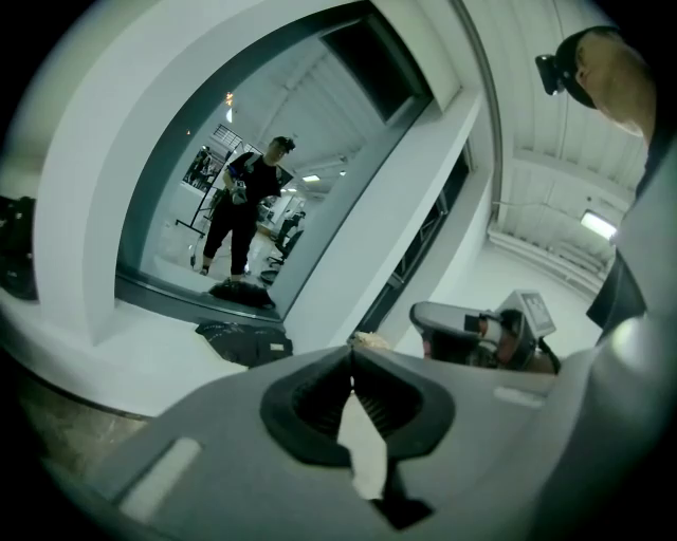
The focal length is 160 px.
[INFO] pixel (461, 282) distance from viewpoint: 171 centimetres
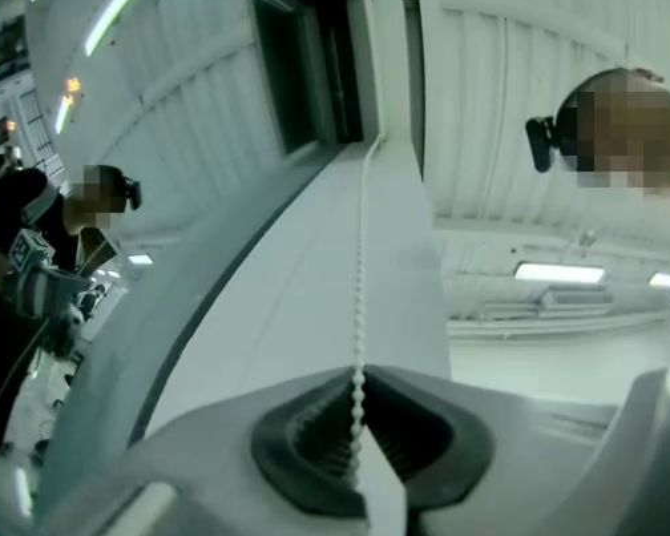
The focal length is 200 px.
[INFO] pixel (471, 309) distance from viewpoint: 214 centimetres
